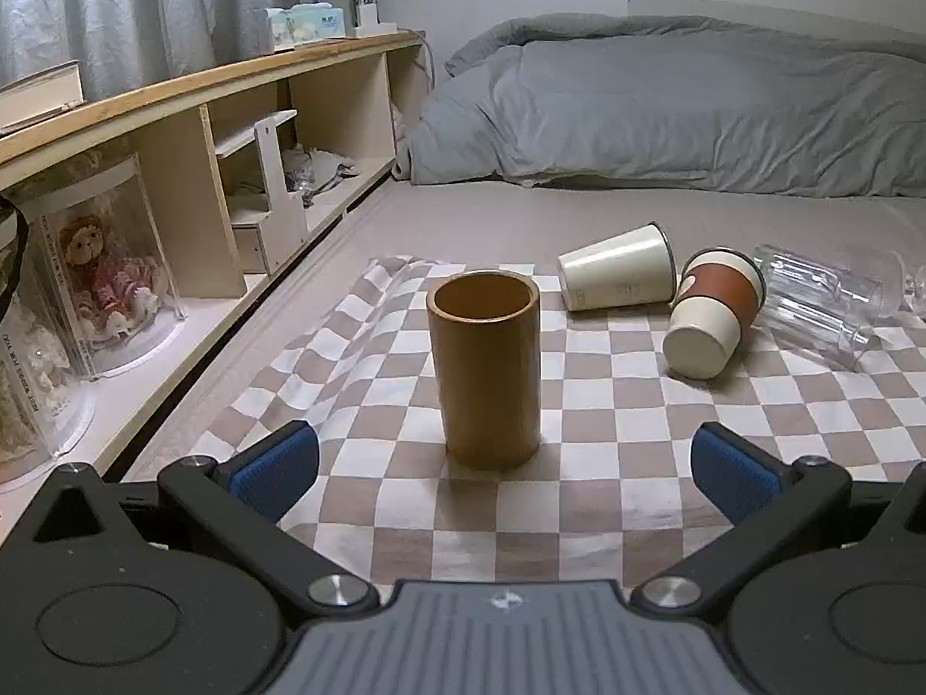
I need the brown sleeve at [721, 282] at the tall brown cylindrical wooden cup at [484, 367]. Do I move it left or right in the picture?
left
Please state how far the cream paper cup at [616, 269] has to travel left/right, up/down and forward/back, in directions relative to the camera, to get to the brown sleeve at [721, 282]. Give it in m.
right 0.079 meters, down 0.014 meters and back 0.071 meters
Is the width of the cream paper cup at [616, 269] over 0.03 meters?
yes
Look at the tall brown cylindrical wooden cup at [484, 367]. Is the cream paper cup at [616, 269] closer to the camera than that, or farther?
farther
